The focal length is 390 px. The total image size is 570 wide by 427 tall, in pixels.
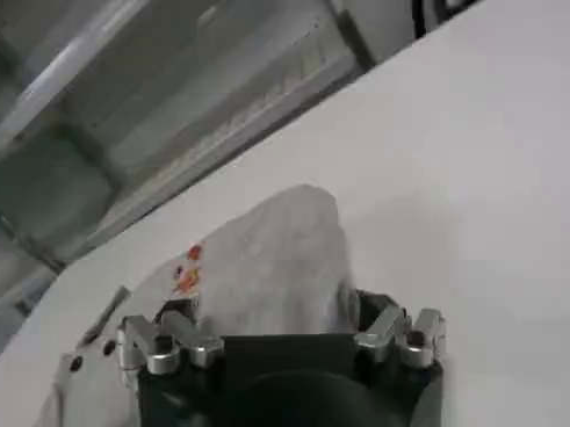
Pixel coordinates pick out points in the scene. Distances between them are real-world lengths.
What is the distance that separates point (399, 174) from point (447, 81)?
121 mm

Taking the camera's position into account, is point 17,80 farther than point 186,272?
Yes

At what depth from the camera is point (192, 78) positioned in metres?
1.232

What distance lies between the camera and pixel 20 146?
43.79 inches

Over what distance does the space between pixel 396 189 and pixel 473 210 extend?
6.9 centimetres

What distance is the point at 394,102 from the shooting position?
0.394m

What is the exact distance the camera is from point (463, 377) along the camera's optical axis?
0.554 ft

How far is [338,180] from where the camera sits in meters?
0.354

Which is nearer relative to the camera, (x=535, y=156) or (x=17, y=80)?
(x=535, y=156)

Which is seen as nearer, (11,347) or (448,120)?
(448,120)

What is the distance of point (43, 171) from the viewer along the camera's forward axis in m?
1.139

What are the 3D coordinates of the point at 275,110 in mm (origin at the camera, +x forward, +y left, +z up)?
(907, 23, 240)

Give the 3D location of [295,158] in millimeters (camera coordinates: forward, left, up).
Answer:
(449, -12, 64)

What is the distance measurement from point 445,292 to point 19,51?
1500 mm

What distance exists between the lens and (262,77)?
1.159m

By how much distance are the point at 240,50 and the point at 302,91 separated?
16.41 inches

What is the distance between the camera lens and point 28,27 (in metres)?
1.174

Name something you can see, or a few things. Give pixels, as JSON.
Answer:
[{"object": "grey fabric", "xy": [264, 255]}]
